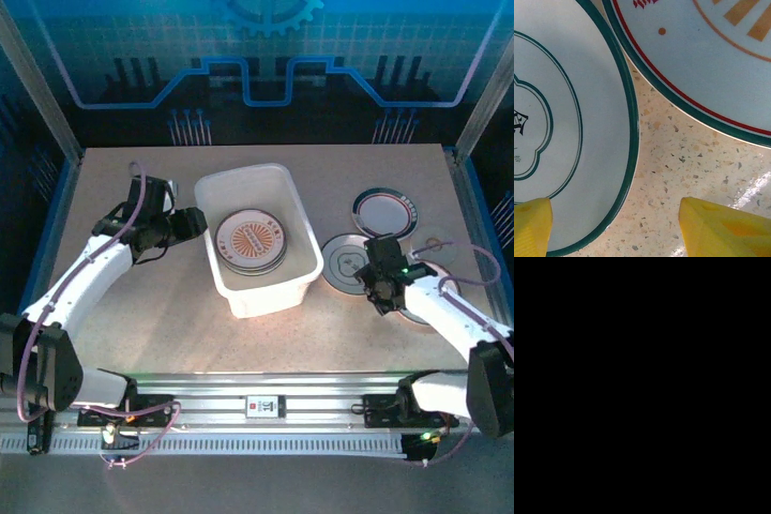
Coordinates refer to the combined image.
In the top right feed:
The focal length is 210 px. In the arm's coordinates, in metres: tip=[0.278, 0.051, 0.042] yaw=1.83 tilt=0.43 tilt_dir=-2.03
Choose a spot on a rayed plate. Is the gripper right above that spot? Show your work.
Rayed plate: at (697, 48)
Where the gripper would land: (624, 192)
Offset right in the picture ~ 0.032 m
Offset up in the picture ~ 0.069 m
Picture right, in the arm's axes = (cos(yaw), sin(yaw)) = (cos(1.83), sin(1.83)) = (-0.256, 0.967)
Picture up, in the arm's axes = (-sin(yaw), cos(yaw)) = (-0.967, -0.256)
Move = offset right * picture right + offset up * picture up = 0.032 * (-0.256, 0.967) + 0.069 * (-0.967, -0.256) = (-0.075, 0.013) m
Target = tip + move = (0.278, 0.051) + (-0.075, 0.013) = (0.203, 0.064) m
Distance to move = sqrt((-0.075)**2 + 0.013**2) = 0.076 m
Lined up (within 0.02 m)? 0.076 >= 0.02, so no
